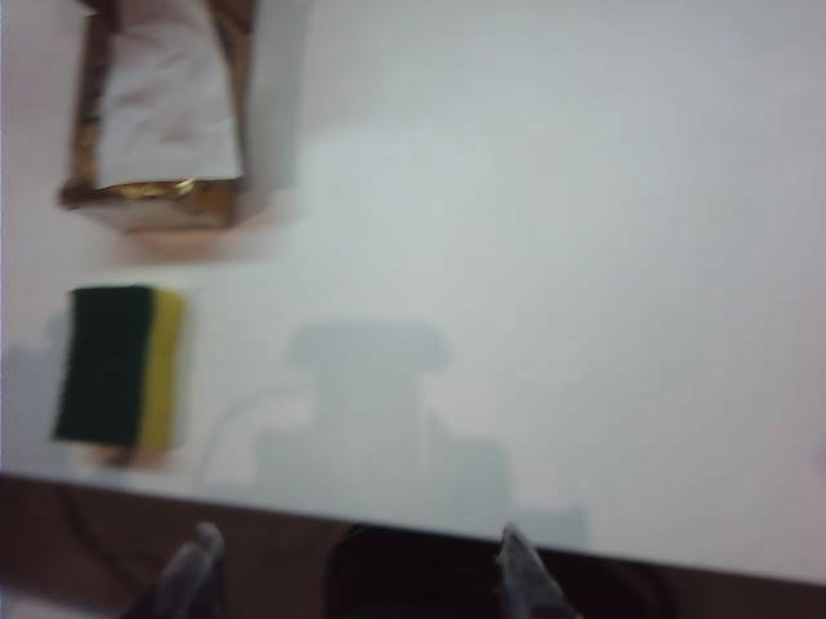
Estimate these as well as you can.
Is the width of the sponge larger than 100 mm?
no
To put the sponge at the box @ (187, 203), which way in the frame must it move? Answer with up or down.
up
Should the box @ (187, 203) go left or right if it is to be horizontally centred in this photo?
right
